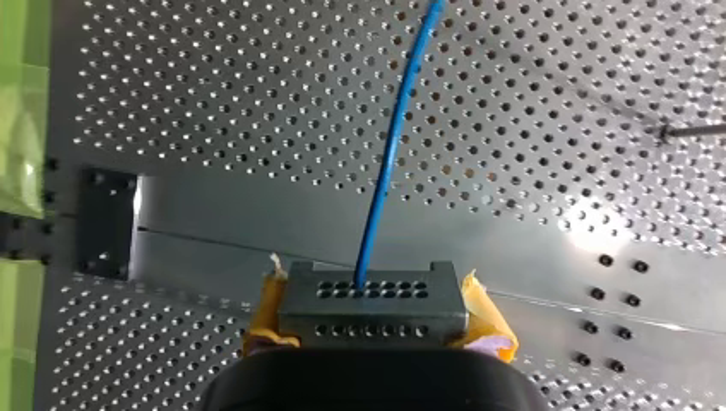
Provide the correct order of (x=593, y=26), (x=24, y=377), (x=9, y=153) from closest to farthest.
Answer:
(x=593, y=26) → (x=9, y=153) → (x=24, y=377)

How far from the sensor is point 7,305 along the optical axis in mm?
490

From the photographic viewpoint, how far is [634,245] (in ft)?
1.46

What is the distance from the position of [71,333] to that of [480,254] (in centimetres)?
38.9

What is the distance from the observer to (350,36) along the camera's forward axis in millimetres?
439

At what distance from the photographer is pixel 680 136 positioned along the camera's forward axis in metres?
0.41

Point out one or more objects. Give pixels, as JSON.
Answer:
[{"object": "connector", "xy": [374, 290]}, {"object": "blue cable", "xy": [389, 154]}]

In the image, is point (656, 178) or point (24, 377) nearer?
point (656, 178)

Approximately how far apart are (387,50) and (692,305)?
1.123 ft

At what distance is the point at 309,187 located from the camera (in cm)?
45.8

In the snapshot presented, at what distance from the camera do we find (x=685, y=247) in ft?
1.46

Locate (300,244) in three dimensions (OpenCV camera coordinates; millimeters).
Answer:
(-59, 22, 465)

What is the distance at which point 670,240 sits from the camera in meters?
0.44

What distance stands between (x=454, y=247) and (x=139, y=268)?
28.9 cm

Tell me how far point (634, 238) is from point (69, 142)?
1.660 ft

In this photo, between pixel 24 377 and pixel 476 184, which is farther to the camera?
pixel 24 377

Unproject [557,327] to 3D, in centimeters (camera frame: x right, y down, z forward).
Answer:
(17.0, 9.6, 45.8)

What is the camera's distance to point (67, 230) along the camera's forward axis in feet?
1.56
